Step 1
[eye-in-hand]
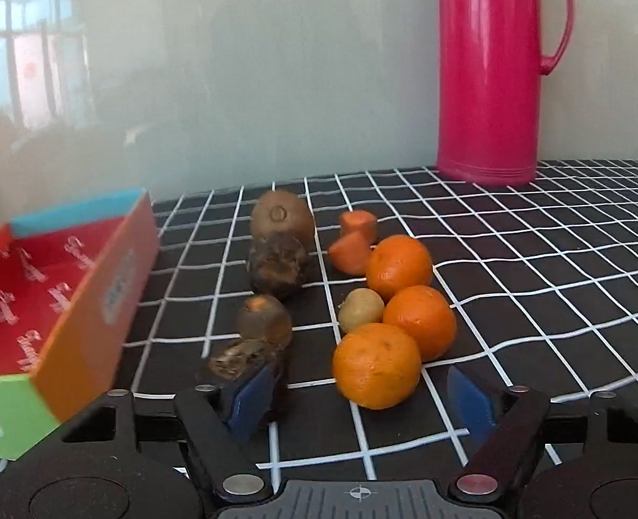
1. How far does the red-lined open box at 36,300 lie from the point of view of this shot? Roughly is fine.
approximately 295 mm
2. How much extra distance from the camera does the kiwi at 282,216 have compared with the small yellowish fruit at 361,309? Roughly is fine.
approximately 62 mm
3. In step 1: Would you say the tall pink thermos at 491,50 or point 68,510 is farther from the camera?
the tall pink thermos at 491,50
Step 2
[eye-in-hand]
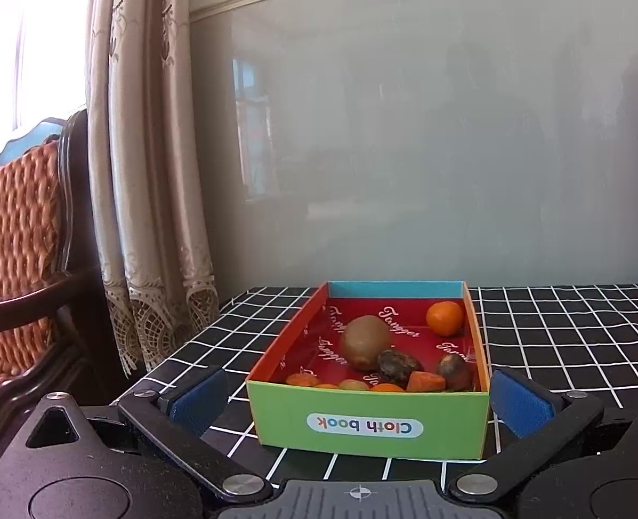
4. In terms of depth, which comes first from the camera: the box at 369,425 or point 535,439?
point 535,439
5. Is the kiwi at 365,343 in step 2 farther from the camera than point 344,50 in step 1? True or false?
false
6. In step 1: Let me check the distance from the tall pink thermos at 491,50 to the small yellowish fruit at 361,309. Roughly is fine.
approximately 367 mm
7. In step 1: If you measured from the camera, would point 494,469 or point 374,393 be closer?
point 494,469
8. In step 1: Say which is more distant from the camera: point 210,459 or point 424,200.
point 424,200
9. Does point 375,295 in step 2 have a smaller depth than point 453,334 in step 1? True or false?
false
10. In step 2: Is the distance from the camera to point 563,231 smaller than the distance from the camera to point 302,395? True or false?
false
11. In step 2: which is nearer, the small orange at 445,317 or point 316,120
the small orange at 445,317
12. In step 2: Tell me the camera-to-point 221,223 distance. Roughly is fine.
approximately 778 mm
